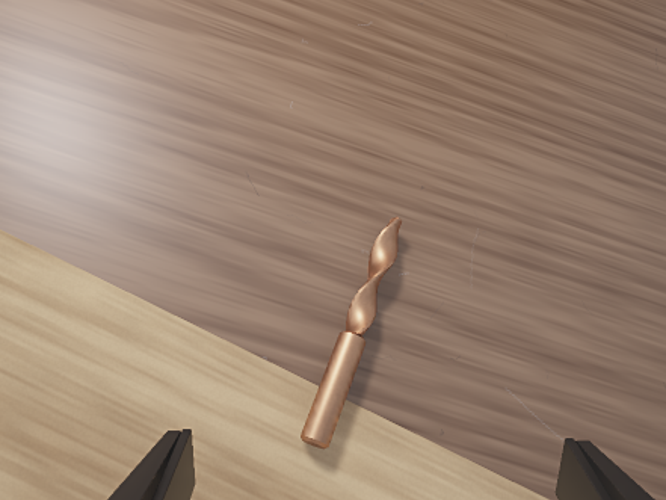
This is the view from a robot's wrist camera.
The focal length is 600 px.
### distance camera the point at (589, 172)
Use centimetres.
23.6 cm.

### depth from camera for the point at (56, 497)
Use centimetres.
15.8 cm.

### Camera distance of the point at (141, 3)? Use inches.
8.9 in.

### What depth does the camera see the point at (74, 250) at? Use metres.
0.185 m.

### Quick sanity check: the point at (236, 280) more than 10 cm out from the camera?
Yep.

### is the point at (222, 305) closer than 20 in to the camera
Yep.

